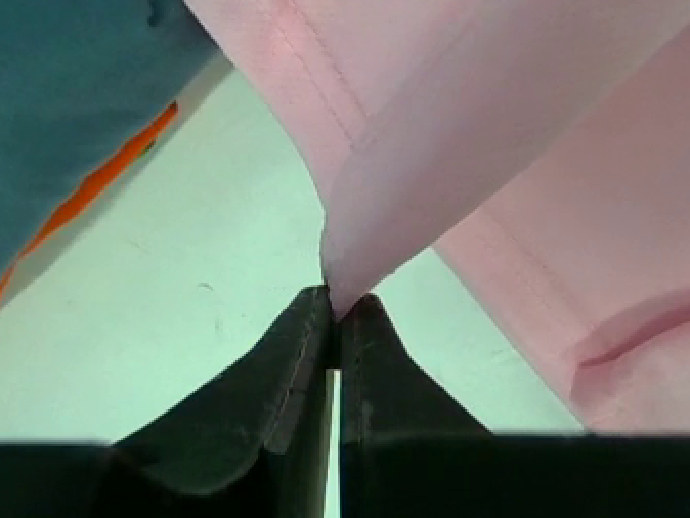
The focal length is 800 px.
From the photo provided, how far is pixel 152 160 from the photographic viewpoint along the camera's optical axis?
24.8 cm

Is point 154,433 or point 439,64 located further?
point 439,64

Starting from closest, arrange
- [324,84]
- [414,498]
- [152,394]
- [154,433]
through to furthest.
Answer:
[414,498]
[154,433]
[324,84]
[152,394]

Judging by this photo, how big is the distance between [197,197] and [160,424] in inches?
6.57

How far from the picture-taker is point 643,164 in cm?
19.0

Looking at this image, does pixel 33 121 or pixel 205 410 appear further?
pixel 33 121

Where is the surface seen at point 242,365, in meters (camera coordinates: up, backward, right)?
(-0.014, -0.106, -0.013)

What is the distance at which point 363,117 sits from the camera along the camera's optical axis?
7.65 inches

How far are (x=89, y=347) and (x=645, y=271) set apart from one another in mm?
202

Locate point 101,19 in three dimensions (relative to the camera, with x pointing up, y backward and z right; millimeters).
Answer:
(51, -169, -52)

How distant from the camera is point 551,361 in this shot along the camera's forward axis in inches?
8.98

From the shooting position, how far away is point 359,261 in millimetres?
159

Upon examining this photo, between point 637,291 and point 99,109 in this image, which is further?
point 637,291

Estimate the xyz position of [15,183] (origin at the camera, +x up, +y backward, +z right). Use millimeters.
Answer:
(18, -190, -78)

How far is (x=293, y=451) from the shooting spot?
0.08 metres

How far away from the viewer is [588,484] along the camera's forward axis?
3.3cm

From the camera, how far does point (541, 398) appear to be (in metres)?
0.24

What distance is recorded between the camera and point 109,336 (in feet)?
0.97

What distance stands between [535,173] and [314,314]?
96mm

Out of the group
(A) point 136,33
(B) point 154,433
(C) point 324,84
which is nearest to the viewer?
(B) point 154,433

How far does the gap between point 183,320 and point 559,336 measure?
127 mm

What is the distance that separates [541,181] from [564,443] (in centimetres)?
17.4
